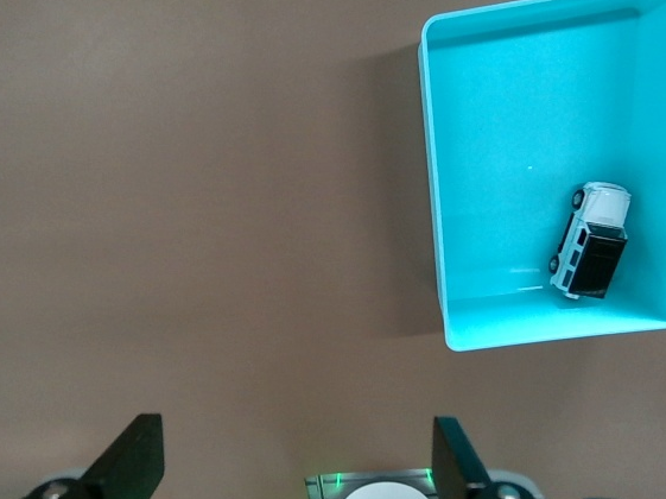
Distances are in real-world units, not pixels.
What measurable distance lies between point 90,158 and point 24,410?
0.395 metres

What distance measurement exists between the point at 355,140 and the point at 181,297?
0.292 m

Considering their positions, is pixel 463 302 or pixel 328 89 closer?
pixel 328 89

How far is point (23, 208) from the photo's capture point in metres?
0.550

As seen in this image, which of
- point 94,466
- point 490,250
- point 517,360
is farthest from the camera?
point 517,360

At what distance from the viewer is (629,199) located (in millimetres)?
510

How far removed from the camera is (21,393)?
64.1cm

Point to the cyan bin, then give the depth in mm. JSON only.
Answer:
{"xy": [437, 185], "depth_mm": 427}

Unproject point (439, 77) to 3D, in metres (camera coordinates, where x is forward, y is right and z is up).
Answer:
(0.486, 0.113, 0.181)

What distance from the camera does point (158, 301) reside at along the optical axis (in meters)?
0.585

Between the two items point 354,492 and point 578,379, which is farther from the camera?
point 354,492

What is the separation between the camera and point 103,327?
600 millimetres

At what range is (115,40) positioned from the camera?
0.485 metres

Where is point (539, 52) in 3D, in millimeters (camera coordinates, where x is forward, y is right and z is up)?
(474, 213, 203)

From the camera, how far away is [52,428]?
66.0cm

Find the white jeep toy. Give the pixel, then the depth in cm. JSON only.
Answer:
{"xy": [591, 242], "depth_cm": 48.6}

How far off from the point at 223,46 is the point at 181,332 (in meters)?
0.350

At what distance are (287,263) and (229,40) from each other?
253 millimetres

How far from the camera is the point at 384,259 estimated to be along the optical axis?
0.554 metres
